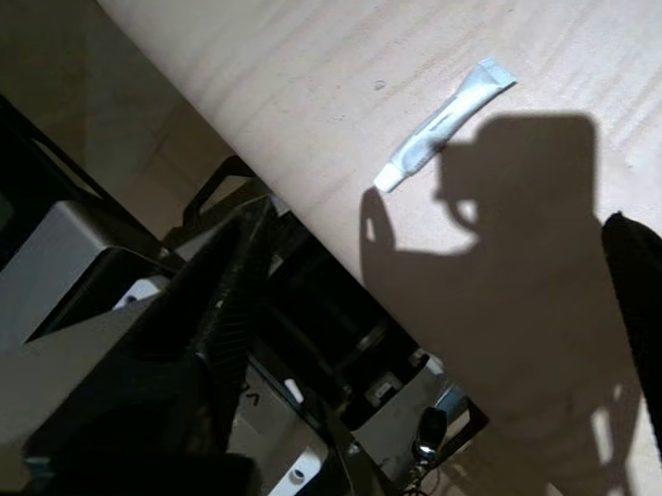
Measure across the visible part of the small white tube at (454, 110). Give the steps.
Real size ≈ 7.7 cm
Opposite edges: (373, 184), (503, 67)
Size in pixels = √((503 − 373)² + (184 − 67)²) = 175 px
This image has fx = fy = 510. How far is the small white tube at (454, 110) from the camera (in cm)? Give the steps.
Distance = focal length × real size ÷ size in pixels = 510 × 7.7 ÷ 175 = 22.4 cm
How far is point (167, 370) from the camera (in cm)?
7.5
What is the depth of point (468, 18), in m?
0.219
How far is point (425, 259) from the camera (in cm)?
23.9
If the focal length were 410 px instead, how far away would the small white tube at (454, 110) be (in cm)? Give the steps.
Distance = focal length × real size ÷ size in pixels = 410 × 7.7 ÷ 175 = 18.0 cm
